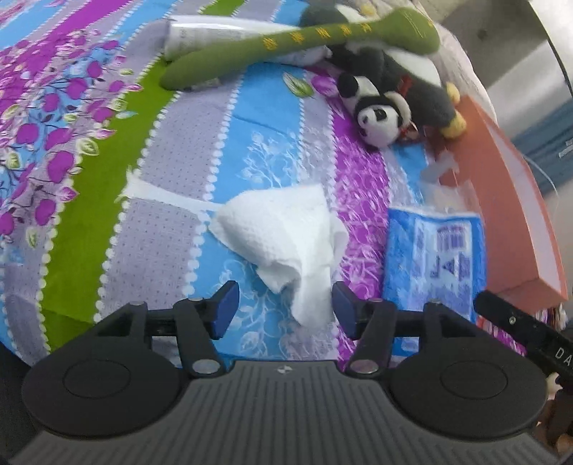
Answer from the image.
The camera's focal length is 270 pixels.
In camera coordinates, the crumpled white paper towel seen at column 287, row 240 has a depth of 6 inches.
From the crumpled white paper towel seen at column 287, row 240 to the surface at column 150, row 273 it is 4 inches.
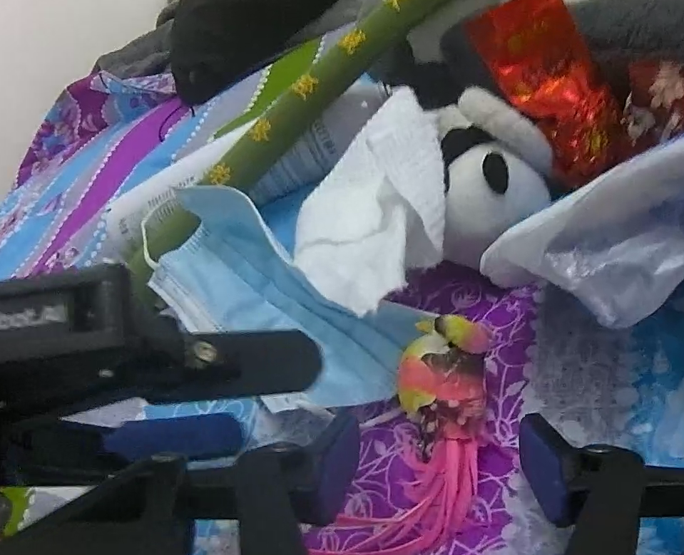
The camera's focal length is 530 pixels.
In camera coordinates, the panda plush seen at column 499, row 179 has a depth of 8 inches.
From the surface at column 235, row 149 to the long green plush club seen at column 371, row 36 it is 4 inches.
